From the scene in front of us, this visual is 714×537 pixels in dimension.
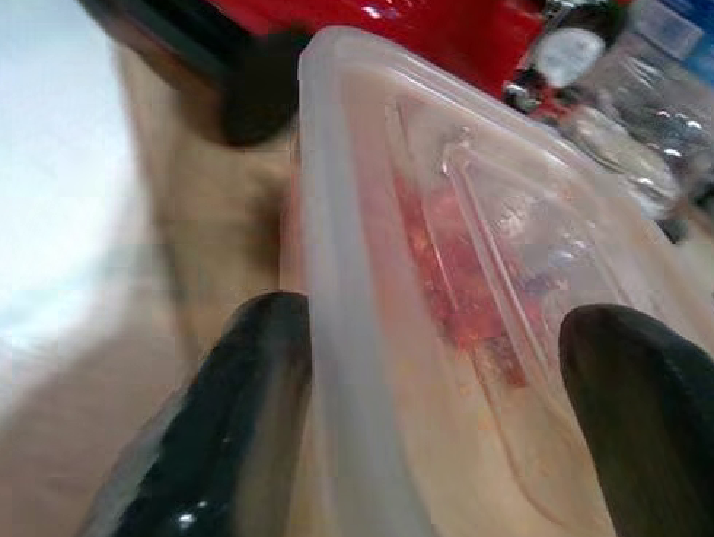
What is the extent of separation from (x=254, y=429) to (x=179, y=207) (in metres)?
0.12

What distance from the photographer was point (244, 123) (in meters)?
0.20

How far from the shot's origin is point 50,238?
5.81 inches

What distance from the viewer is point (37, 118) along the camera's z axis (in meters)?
0.18

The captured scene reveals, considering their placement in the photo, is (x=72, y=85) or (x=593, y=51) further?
(x=593, y=51)

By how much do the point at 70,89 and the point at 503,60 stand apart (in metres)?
0.24

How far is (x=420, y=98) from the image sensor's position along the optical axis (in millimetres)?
192

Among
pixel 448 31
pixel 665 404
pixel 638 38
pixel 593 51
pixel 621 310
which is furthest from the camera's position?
pixel 593 51

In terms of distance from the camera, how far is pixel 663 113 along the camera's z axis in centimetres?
23.6

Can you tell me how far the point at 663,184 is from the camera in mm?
253

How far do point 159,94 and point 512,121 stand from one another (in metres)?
0.12

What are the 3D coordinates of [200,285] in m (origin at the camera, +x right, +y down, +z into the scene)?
(-0.041, 0.005, 0.158)

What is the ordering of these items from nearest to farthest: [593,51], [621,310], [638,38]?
[621,310]
[638,38]
[593,51]

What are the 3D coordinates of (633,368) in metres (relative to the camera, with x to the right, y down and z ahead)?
(0.037, 0.013, 0.077)

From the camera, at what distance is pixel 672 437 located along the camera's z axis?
2.61 inches

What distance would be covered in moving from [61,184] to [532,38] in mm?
280

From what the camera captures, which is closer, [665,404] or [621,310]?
[665,404]

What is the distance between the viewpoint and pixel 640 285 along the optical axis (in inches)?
7.18

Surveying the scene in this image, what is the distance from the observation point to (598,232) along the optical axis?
204 millimetres

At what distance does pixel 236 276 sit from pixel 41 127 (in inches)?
2.83

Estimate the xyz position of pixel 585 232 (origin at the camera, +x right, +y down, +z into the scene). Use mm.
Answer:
(80, -12, 204)

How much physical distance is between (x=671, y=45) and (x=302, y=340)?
0.21 metres

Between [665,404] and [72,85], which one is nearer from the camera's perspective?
[665,404]
